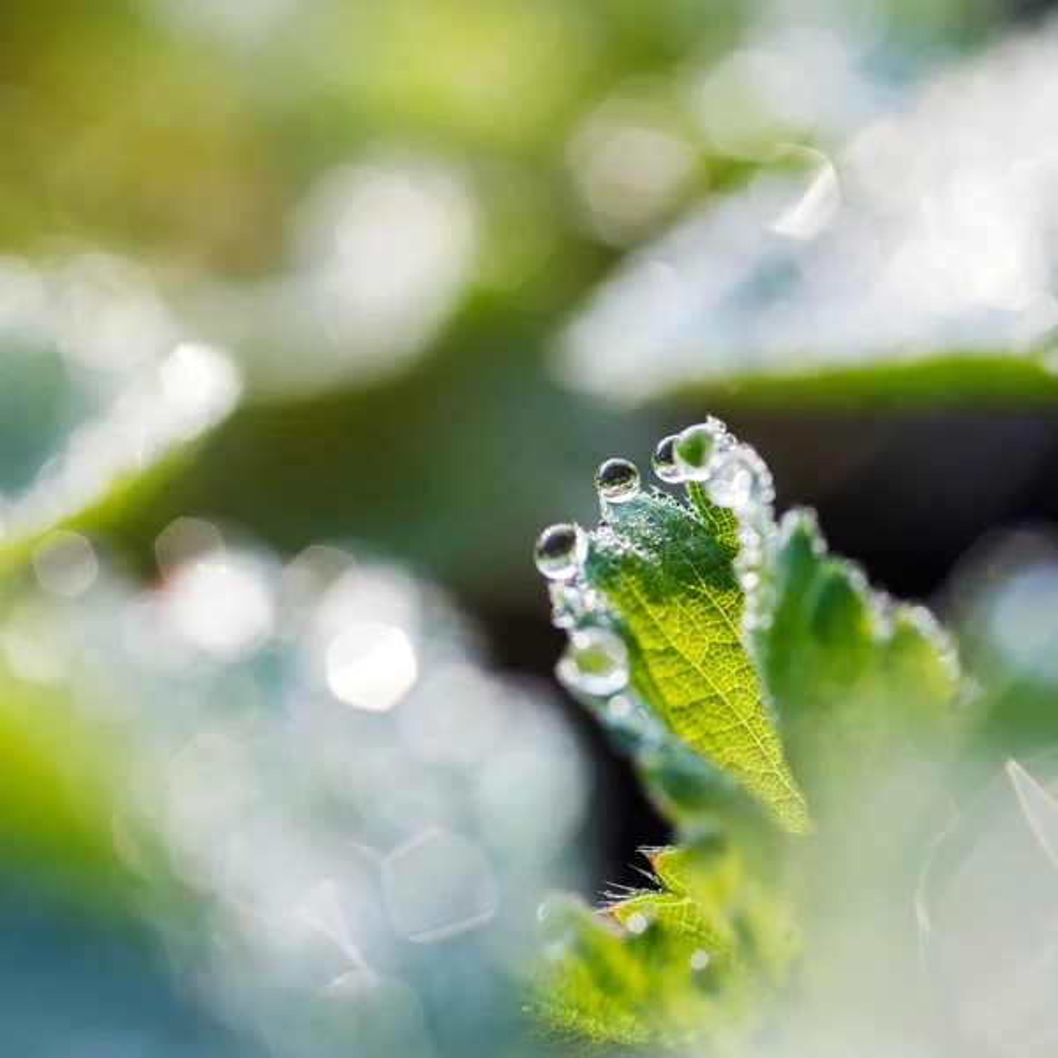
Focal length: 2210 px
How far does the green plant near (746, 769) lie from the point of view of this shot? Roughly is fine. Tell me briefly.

Roughly 6 centimetres.

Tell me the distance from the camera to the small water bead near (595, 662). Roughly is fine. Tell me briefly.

I'd estimate 6 centimetres.

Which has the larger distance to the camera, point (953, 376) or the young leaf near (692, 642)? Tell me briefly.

It's point (953, 376).

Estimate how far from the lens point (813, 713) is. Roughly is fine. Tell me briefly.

Approximately 6 centimetres.

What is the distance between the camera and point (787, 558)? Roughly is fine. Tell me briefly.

6 centimetres or so.

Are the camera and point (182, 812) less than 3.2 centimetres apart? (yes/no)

No.

